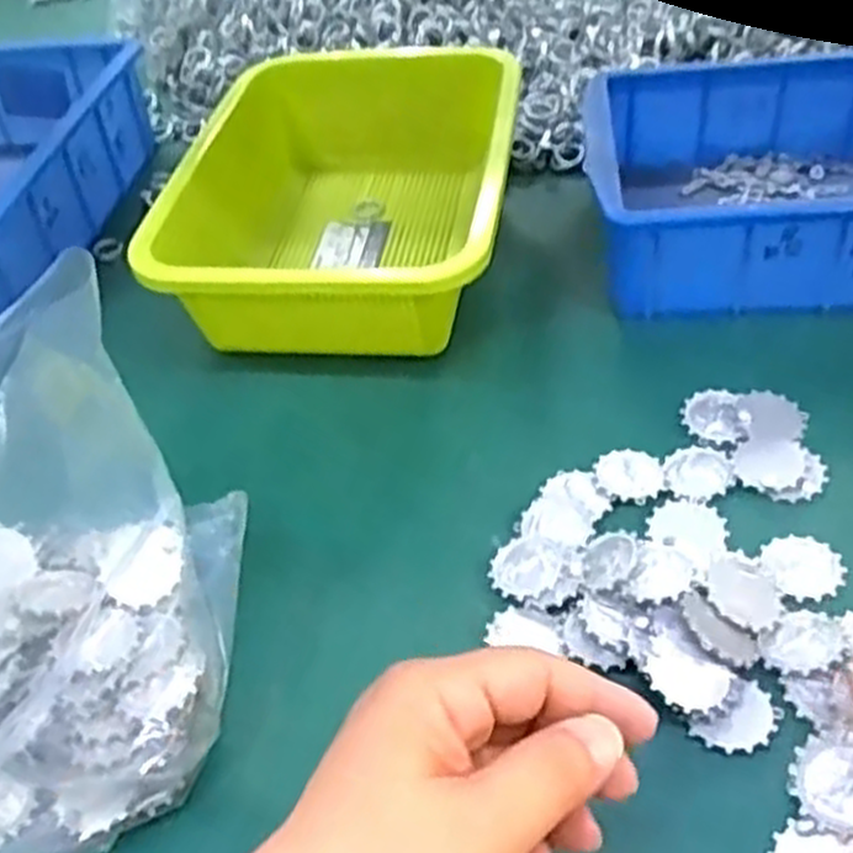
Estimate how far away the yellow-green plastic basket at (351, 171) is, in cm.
59.3
